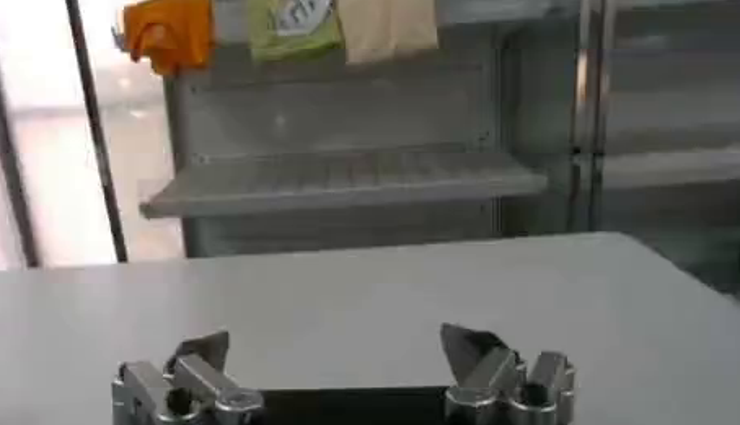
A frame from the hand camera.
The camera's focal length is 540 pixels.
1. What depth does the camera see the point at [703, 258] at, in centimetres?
158
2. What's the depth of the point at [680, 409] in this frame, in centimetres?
35
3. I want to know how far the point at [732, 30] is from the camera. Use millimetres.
1474
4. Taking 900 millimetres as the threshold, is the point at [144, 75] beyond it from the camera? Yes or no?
Yes.
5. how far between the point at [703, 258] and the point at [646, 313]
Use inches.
51
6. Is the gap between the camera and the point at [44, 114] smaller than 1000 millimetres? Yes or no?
No.
